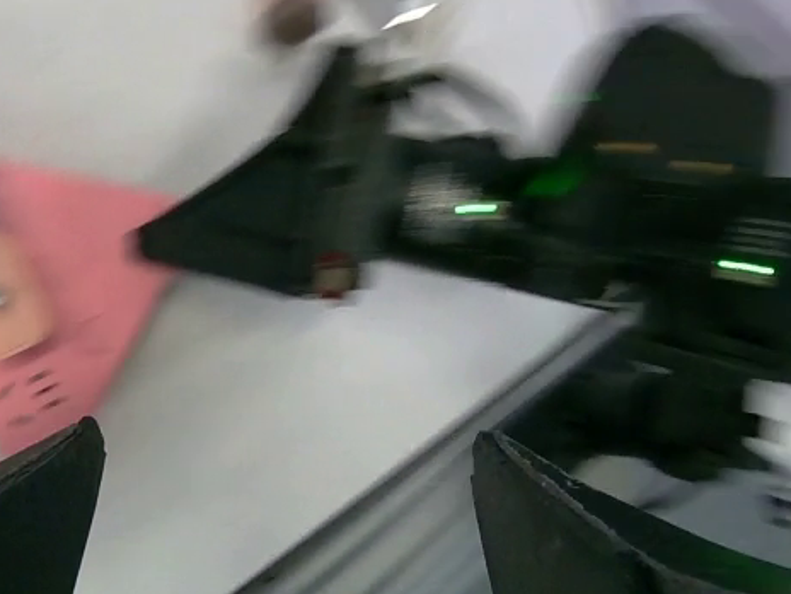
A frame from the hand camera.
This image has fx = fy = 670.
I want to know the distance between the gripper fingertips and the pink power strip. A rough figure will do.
7 inches
